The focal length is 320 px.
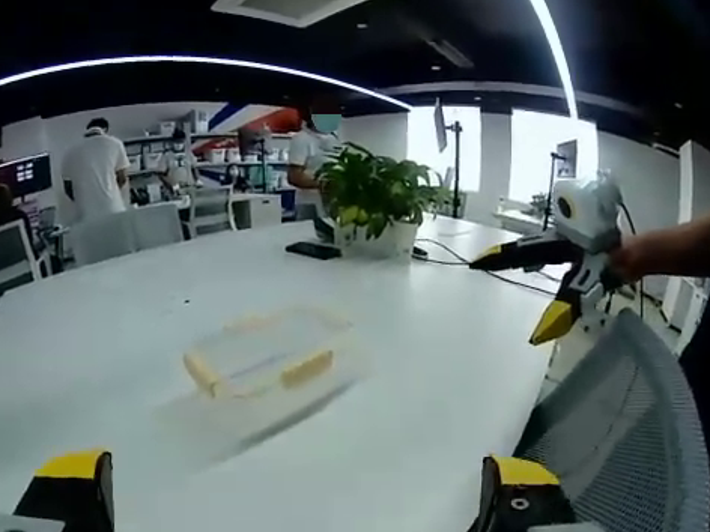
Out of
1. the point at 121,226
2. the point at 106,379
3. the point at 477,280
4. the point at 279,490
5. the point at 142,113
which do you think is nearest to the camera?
the point at 279,490

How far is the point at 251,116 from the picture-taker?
6147 mm

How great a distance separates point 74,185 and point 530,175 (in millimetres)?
6067

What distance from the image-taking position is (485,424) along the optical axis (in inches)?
12.14

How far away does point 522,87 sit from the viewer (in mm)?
4084

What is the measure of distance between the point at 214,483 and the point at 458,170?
98.21 inches

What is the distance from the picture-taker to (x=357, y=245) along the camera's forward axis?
94.7cm

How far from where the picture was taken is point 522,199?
4870mm

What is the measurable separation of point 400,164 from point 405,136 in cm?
592.9

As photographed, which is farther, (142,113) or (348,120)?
(348,120)

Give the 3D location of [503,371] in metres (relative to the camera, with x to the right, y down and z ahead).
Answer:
(0.222, 0.143, 0.411)

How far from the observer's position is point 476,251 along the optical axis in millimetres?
1132

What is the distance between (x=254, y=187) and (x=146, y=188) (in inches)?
84.72

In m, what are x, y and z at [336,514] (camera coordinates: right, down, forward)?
(-0.007, 0.194, 0.195)

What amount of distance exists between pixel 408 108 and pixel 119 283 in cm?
663.2

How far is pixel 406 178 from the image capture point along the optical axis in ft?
2.744

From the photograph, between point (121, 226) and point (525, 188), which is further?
point (525, 188)

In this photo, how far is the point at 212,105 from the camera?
559.2cm

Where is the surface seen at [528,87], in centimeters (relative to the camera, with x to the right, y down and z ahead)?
(292.9, -295.8, 401.2)

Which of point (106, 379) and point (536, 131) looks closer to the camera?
point (106, 379)

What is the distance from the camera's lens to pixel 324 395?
1.120 ft

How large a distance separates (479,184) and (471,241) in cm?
460.9

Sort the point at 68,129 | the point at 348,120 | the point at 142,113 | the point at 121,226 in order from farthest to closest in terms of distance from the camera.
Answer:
the point at 348,120 → the point at 142,113 → the point at 68,129 → the point at 121,226
